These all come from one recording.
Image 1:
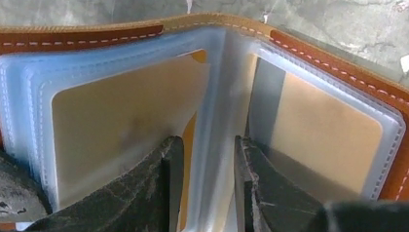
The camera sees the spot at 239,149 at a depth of 5 inches.
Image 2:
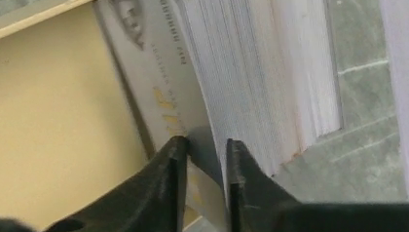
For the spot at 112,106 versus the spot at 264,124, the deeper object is the spot at 112,106.
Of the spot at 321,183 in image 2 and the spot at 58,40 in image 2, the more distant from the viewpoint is the spot at 321,183 in image 2.
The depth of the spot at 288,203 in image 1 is 3 inches.
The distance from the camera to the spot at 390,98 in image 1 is 4 inches.
